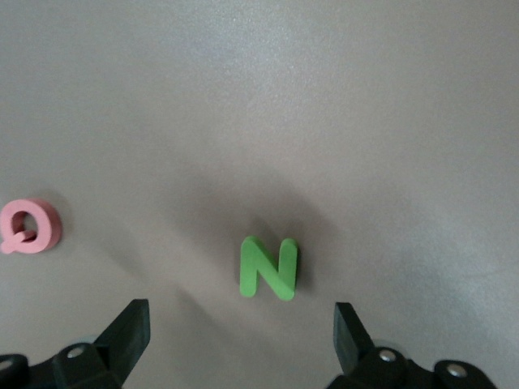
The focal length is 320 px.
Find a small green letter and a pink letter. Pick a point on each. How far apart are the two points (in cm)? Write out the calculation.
Small green letter: pixel (258, 261), depth ≈ 16.5 cm
Pink letter: pixel (29, 242), depth ≈ 18.1 cm
Difference in the image plane ≈ 13.3 cm
Depth difference = 18.1 − 16.5 = 1.6 cm
Distance = √(difference in the image plane² + depth difference²) = √(13.3² + 1.6²) = 13.4 cm
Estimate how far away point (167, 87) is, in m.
0.164
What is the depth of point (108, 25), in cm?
16.2
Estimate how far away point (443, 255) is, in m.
0.162
